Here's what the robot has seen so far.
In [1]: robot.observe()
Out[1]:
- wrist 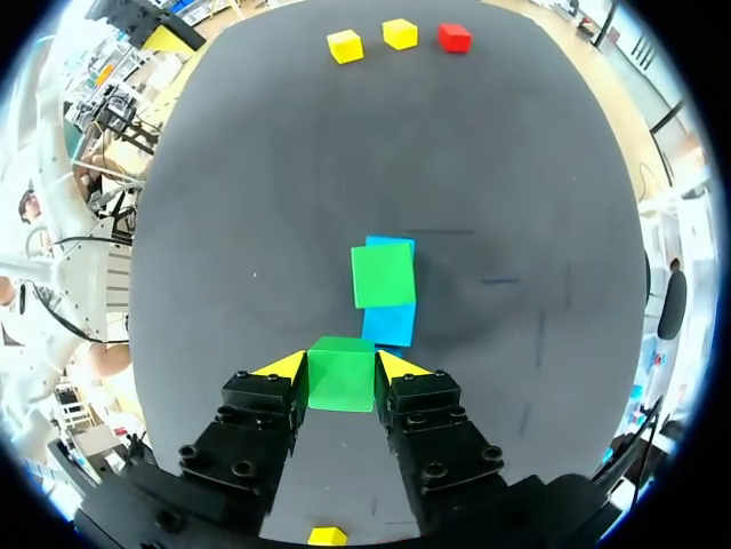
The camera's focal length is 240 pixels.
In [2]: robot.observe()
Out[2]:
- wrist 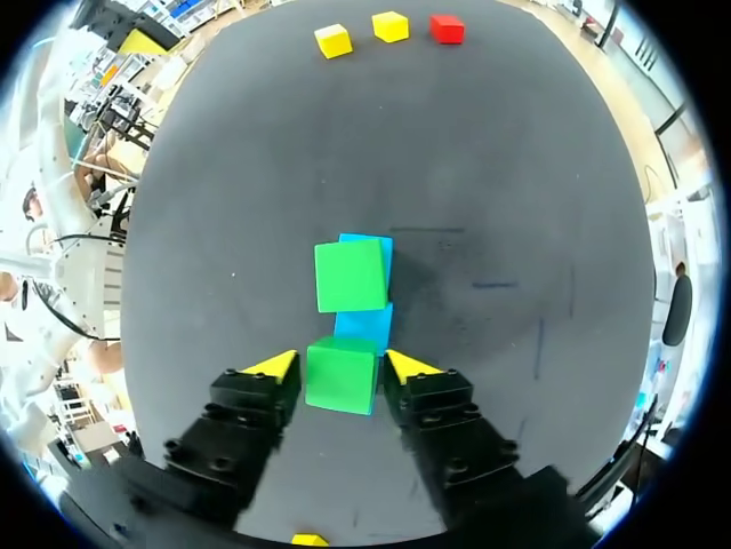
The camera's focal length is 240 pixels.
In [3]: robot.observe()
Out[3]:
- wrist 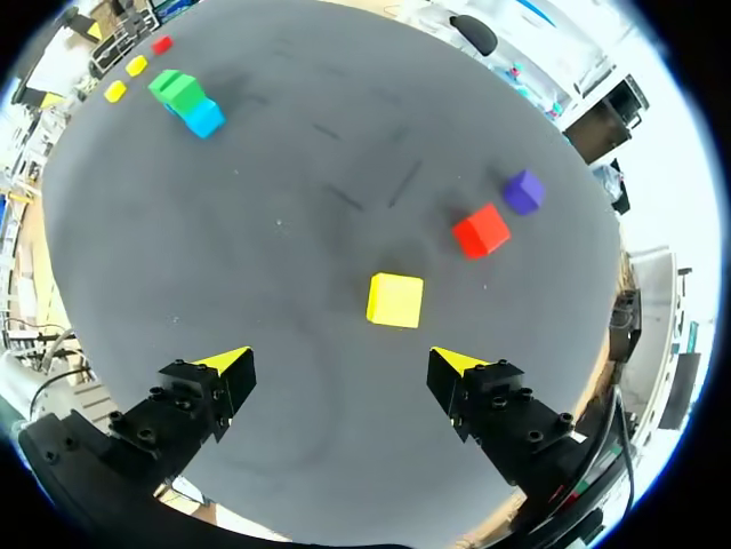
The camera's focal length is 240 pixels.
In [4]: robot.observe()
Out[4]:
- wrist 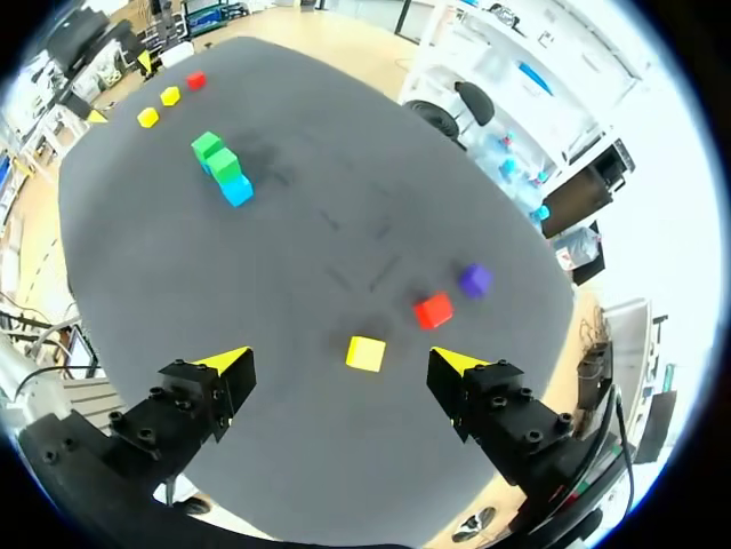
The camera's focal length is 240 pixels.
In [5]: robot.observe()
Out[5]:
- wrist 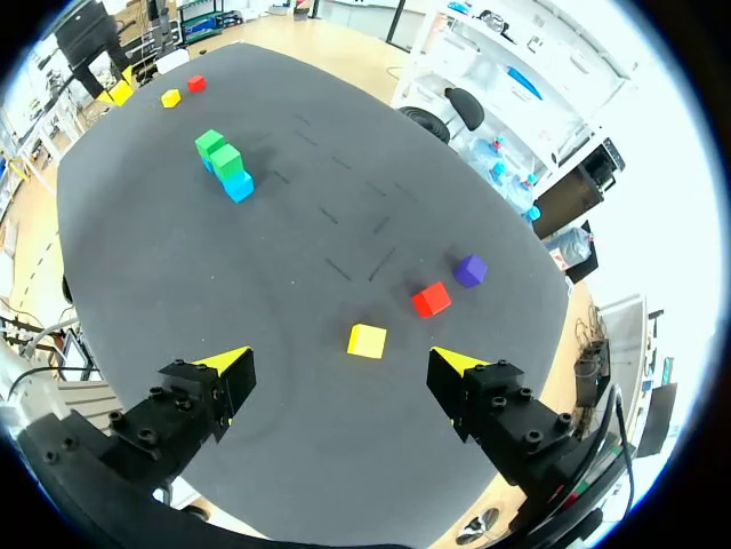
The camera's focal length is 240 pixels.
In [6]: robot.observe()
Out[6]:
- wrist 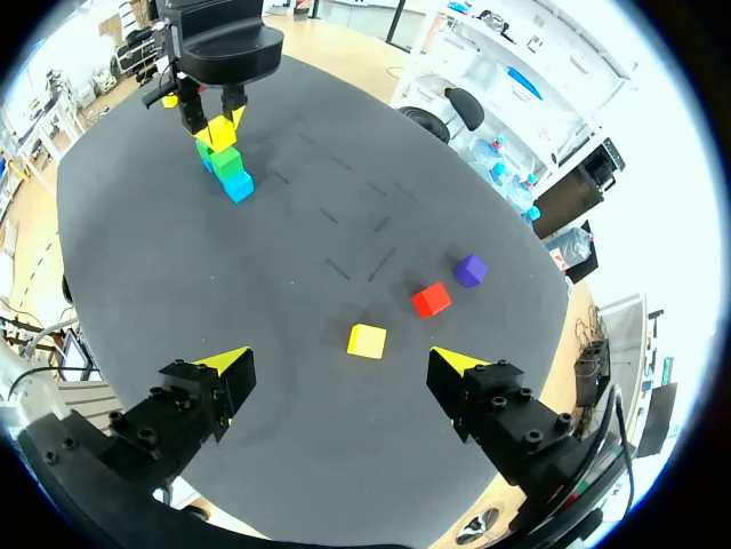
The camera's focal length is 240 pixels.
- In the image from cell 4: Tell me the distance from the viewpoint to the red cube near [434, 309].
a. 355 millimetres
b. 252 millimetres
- b.
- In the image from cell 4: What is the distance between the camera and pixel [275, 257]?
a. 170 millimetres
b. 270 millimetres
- b.
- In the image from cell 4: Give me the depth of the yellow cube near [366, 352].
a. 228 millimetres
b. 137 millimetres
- a.
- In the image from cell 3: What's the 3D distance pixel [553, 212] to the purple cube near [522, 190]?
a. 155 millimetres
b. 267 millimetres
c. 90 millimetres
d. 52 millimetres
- c.
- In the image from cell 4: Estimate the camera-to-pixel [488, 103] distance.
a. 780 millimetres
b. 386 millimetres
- a.
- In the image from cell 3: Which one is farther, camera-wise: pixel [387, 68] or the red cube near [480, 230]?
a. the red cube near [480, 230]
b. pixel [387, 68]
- b.
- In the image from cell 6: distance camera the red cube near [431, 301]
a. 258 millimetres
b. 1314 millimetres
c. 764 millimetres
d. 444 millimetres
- a.
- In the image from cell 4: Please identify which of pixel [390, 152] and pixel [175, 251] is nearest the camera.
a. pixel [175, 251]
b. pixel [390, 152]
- a.
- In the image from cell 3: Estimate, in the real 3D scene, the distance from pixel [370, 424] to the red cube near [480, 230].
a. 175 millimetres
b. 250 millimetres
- a.
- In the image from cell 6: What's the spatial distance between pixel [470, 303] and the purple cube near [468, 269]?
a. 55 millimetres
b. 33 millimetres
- a.
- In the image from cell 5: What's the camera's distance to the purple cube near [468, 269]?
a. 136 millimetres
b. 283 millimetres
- b.
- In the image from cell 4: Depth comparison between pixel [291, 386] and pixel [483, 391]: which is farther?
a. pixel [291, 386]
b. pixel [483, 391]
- a.
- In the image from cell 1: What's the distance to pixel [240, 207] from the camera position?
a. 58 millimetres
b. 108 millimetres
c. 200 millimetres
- c.
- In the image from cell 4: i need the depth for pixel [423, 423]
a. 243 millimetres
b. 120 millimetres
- a.
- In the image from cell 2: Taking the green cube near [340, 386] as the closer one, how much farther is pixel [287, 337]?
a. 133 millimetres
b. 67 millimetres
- b.
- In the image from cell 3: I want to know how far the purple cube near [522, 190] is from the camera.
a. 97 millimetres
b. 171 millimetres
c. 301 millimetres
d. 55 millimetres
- b.
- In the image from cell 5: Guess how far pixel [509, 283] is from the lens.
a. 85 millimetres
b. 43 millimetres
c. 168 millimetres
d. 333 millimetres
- d.
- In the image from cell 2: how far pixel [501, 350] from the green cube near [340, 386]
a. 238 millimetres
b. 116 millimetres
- b.
